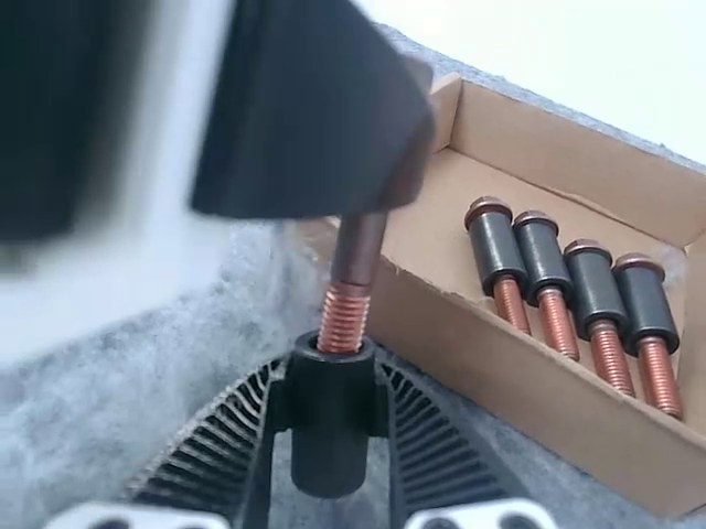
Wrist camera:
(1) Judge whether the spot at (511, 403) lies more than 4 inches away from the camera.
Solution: yes
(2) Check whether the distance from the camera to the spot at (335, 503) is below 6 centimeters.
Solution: no
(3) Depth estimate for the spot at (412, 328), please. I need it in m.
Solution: Seen from the camera, the spot at (412, 328) lies at a depth of 0.158 meters.
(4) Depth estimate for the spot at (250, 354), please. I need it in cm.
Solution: From the viewpoint of this photo, the spot at (250, 354) is 16.0 centimeters away.
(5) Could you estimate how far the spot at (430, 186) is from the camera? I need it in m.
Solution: The spot at (430, 186) lies at roughly 0.257 meters from the camera.
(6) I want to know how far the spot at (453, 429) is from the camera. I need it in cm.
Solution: The camera is separated from the spot at (453, 429) by 9.3 centimeters.
